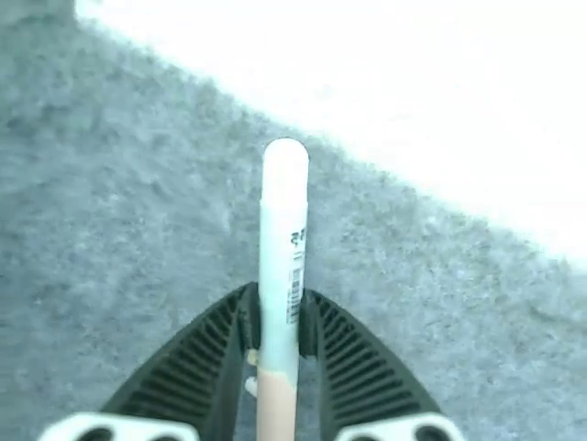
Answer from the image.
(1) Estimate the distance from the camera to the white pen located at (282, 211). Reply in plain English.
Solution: 11.2 centimeters or so.
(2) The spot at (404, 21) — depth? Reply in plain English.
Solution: Somewhere near 12.6 centimeters.
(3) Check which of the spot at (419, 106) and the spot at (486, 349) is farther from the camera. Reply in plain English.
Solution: The spot at (486, 349) is more distant.
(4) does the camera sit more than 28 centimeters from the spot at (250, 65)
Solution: Nope.
